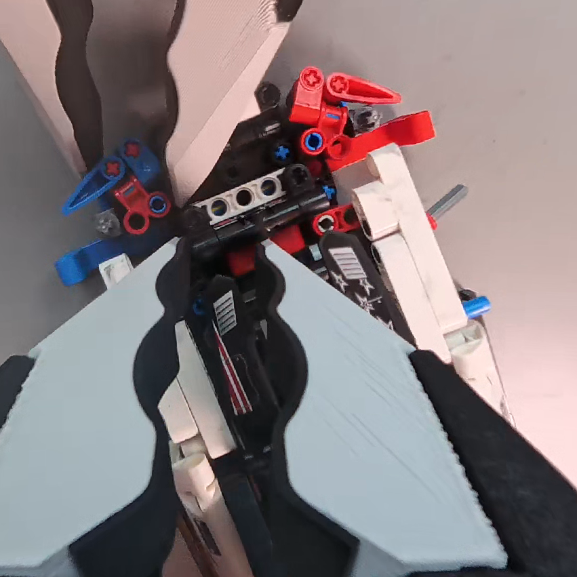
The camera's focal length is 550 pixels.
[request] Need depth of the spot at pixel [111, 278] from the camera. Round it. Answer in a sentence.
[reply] I'd estimate 15 centimetres.
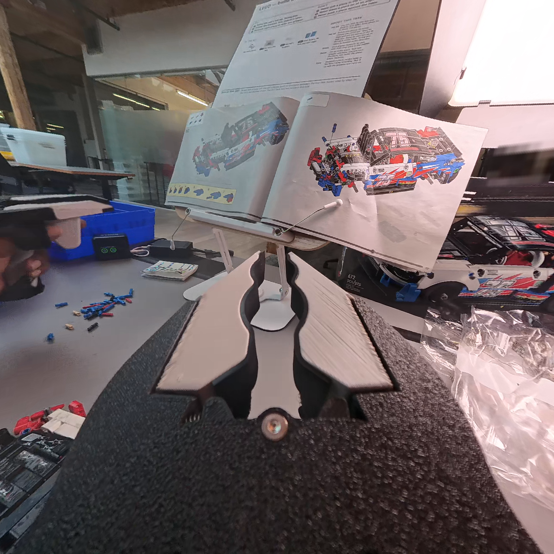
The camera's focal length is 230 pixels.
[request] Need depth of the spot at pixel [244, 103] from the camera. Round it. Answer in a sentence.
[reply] I'd estimate 41 centimetres.
